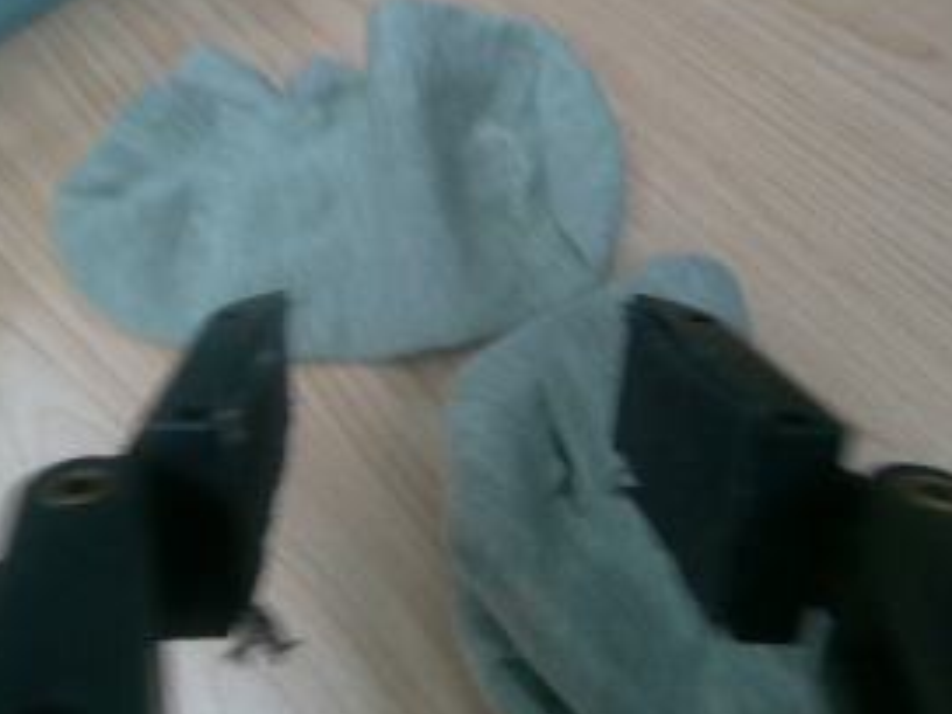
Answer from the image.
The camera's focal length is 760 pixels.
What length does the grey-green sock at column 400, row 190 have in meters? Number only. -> 0.127
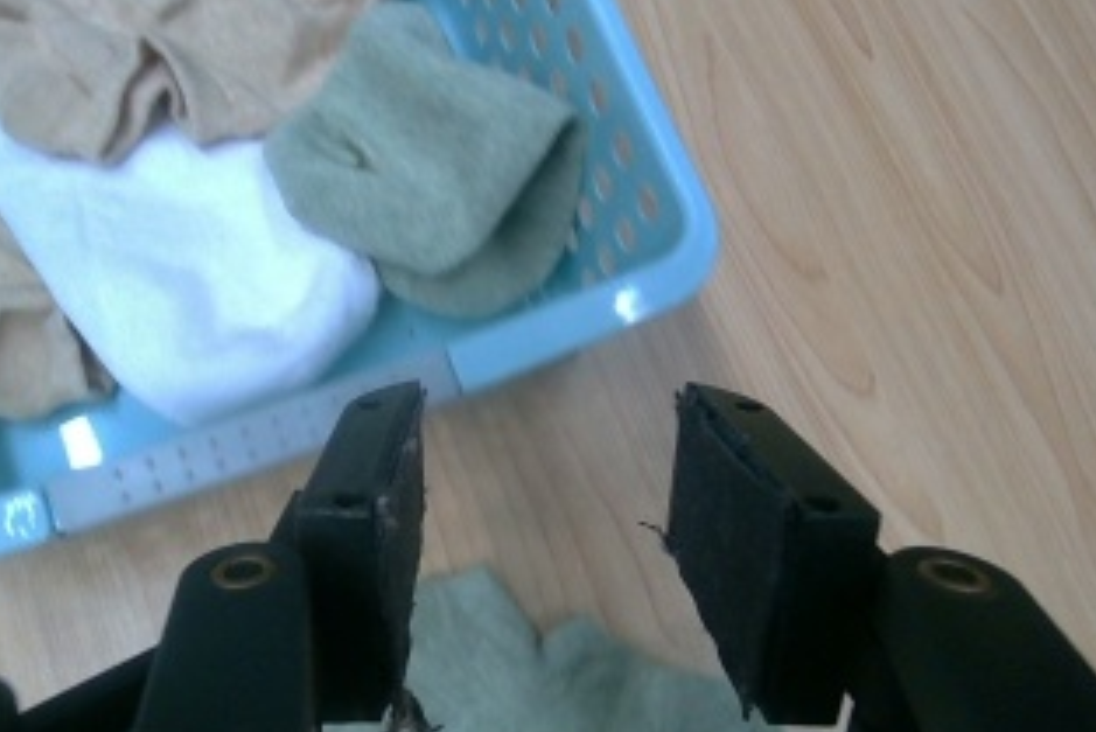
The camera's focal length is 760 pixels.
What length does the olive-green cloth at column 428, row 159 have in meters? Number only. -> 0.087
